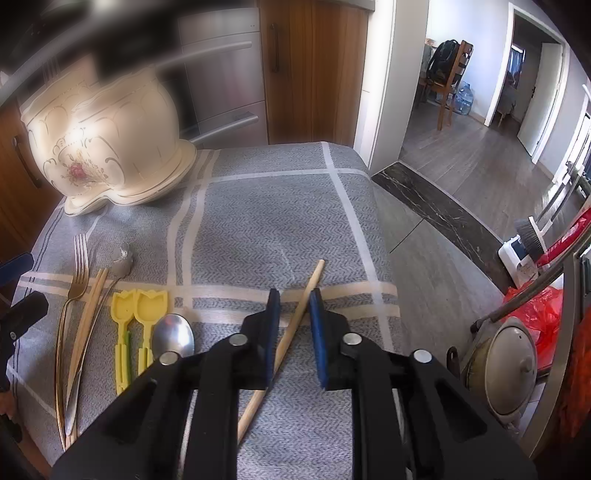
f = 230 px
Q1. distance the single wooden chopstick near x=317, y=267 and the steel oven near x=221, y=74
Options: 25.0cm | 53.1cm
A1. 53.1cm

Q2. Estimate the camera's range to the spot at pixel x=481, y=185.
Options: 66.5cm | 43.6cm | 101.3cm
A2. 101.3cm

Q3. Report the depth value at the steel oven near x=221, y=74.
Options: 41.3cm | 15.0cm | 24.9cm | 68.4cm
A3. 41.3cm

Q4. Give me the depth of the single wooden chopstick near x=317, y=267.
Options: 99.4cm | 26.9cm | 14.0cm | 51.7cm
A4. 14.0cm

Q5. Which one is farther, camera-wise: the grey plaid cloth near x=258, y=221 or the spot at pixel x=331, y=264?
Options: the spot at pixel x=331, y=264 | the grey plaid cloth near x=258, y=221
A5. the grey plaid cloth near x=258, y=221

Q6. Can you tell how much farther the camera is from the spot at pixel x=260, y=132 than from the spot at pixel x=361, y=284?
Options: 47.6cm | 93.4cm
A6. 47.6cm

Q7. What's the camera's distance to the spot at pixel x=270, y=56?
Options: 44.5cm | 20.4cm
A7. 44.5cm

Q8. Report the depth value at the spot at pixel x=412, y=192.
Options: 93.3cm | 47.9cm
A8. 93.3cm

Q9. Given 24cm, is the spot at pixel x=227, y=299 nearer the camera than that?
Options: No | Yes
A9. Yes

